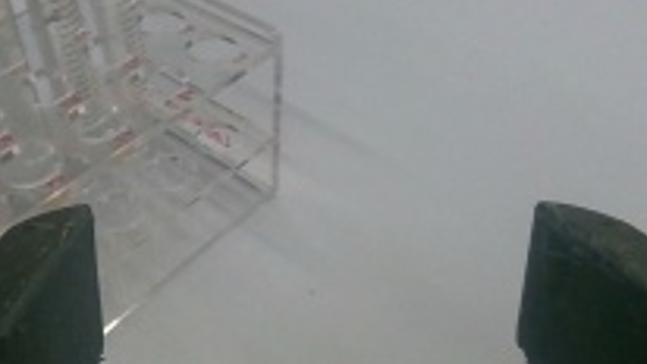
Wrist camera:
How far away from the viewer does pixel 614,189 sit?
About 11.3 inches.
So how far away from us is pixel 472,349 in this picture?
About 9.0 inches.
Relative to the camera, is pixel 284,120 farther off than pixel 20,80?
Yep.
Give me the range from the camera to pixel 26,36.
About 8.9 inches.
What is the distance between pixel 20,80 and pixel 284,120, measured point to point?
About 4.9 inches.
Compared with pixel 551,130, is pixel 233,362 farther from the camera?
Nope.
Pixel 26,36 from pixel 472,349, distance?
About 7.2 inches.
Estimate the real-world distance between pixel 233,362 and pixel 551,130.
About 7.0 inches.
